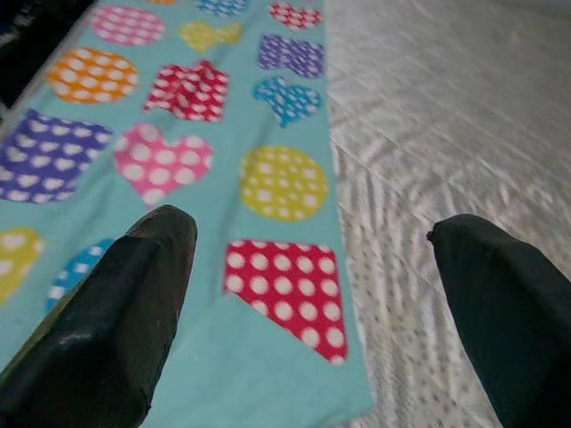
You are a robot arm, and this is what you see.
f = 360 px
<question>How much distance separates the camera from the spot at pixel column 516, row 135?</question>
<answer>50.5 cm.</answer>
<question>How much distance separates the camera from the spot at pixel column 508, row 127?</question>
<answer>51.4 cm.</answer>
<question>How much distance separates the camera from the spot at pixel column 342, row 249?</question>
<answer>31.7 cm.</answer>
<question>How much distance separates the camera from the spot at pixel column 397, row 282?</question>
<answer>31.2 cm.</answer>
